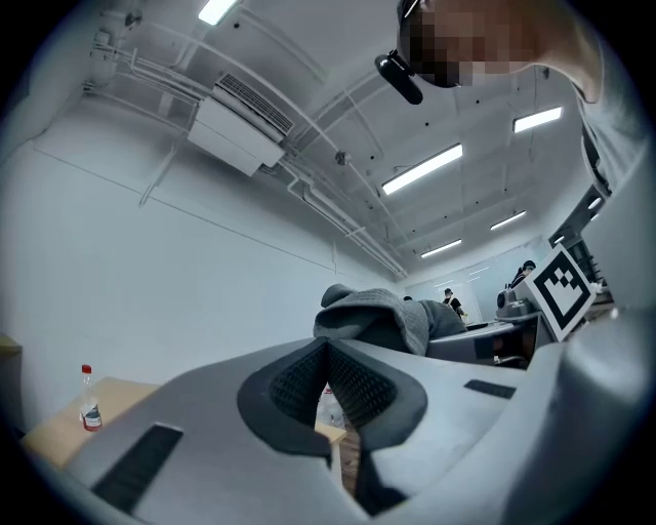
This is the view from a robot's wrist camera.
<question>How much distance separates the camera from pixel (429, 265)? A rough figure will do. Reply in plain English.</question>
<answer>Depth: 5.0 metres.</answer>
<question>For pixel (246, 267) and pixel (409, 179), whose distance to the camera is larger? Reply in plain English.</question>
<answer>Pixel (409, 179) is deeper.</answer>
<question>Give the depth of pixel (438, 291) relative to the camera. A rough figure will do. Reply in plain English.</question>
<answer>It's roughly 4.6 metres from the lens.</answer>
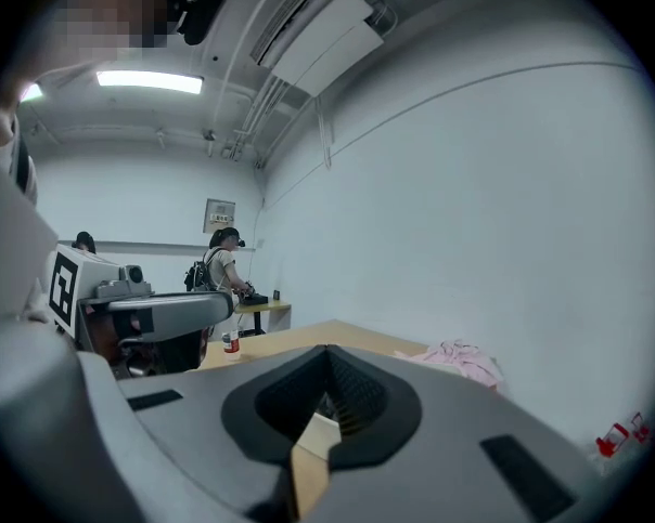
<question>How much distance separates the camera from pixel (289, 237)? A rough figure will do. Reply in plain English.</question>
<answer>Depth: 1.9 metres.</answer>
<question>For pixel (235, 197) and pixel (278, 116), whose distance to the camera is larger? Reply in plain English.</question>
<answer>Pixel (235, 197) is deeper.</answer>
<question>Give the depth of pixel (253, 185) relative to the camera. A rough figure will do. Reply in plain English.</question>
<answer>It's roughly 2.6 metres from the lens.</answer>
